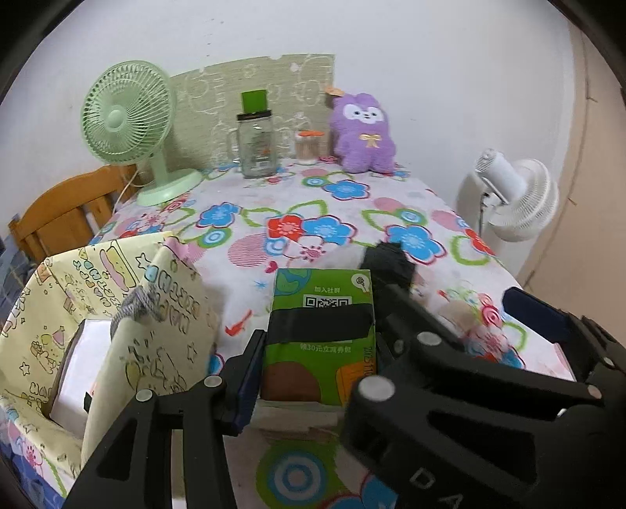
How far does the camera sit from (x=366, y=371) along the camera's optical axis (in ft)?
0.319

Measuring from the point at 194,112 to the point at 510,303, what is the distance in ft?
2.280

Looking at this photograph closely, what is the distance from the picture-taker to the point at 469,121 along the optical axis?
0.516m

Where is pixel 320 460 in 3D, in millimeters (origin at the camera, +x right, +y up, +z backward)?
(3, -119, -120)

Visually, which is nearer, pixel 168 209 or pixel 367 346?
pixel 367 346

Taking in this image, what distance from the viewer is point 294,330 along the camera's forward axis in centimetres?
10.8

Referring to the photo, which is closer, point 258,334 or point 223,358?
point 258,334

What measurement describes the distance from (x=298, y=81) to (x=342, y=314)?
0.589 meters

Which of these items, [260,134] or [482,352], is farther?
[260,134]

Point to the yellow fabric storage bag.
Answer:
[54, 313]

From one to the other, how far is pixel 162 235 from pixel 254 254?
0.144m

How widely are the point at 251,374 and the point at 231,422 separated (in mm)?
25

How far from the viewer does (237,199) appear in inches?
15.51

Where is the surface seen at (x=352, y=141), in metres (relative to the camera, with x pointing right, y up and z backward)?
(0.077, 0.276, -0.446)

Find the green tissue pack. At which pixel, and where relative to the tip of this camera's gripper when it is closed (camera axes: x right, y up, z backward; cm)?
(322, 340), offset (0.3, 0.5, 2.6)

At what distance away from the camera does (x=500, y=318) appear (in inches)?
7.61

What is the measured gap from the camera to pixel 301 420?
0.425ft

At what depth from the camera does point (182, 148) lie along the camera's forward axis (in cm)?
50.9

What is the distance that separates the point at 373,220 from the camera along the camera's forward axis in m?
0.324
